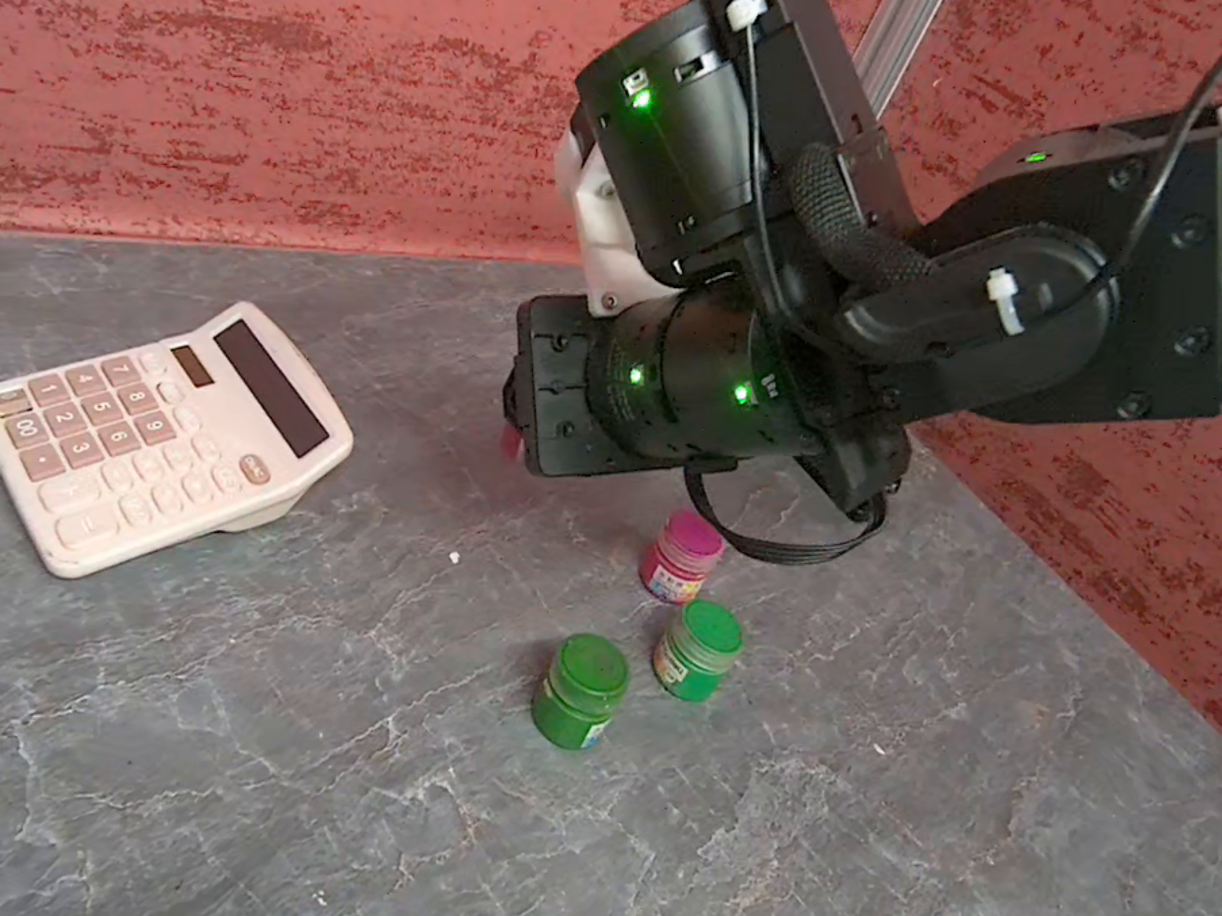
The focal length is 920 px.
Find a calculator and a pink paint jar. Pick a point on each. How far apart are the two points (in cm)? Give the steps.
Calculator: pixel (152, 445), depth ≈ 42.6 cm
Pink paint jar: pixel (684, 552), depth ≈ 47.6 cm
Offset in the image plane ≈ 26.3 cm
Depth offset = 47.6 - 42.6 = 5.0 cm
Straight-line distance = sqrt(offset in the image plane^2 + depth offset^2) = sqrt(26.3^2 + 5.0^2) = 26.8 cm
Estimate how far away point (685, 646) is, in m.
0.43
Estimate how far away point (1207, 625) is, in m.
0.63
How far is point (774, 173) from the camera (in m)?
0.25
